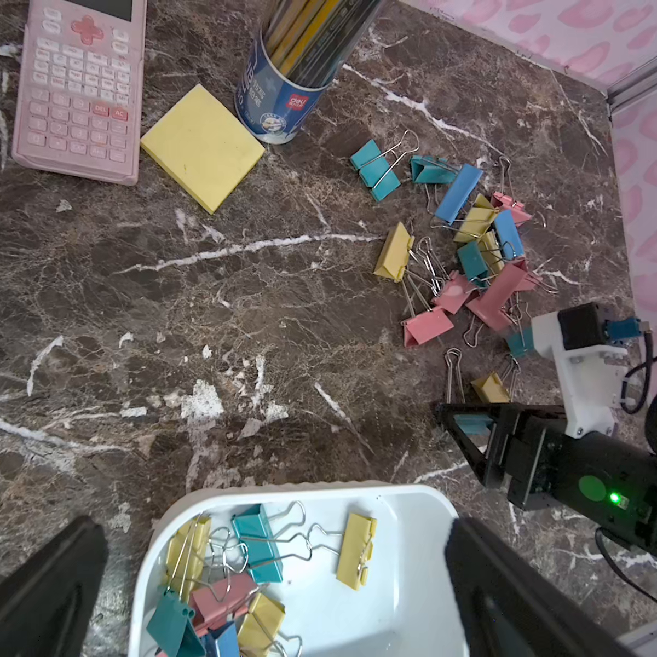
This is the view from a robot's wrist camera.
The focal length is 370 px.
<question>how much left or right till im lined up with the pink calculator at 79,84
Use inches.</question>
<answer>Something like 5.7 inches to the left.</answer>
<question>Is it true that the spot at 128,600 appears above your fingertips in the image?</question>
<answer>No.</answer>
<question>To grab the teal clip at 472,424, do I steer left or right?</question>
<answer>Hmm, right.</answer>
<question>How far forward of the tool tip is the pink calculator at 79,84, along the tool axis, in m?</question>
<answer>Roughly 0.255 metres.</answer>
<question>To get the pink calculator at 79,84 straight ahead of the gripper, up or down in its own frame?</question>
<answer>It's up.</answer>
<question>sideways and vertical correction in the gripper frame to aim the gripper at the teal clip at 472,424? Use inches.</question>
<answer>The gripper should go 7.2 inches to the right and 5.6 inches down.</answer>
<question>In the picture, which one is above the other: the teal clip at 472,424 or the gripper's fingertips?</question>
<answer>The teal clip at 472,424 appears above the gripper's fingertips in the picture.</answer>
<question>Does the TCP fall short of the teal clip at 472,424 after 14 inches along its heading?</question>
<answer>no</answer>
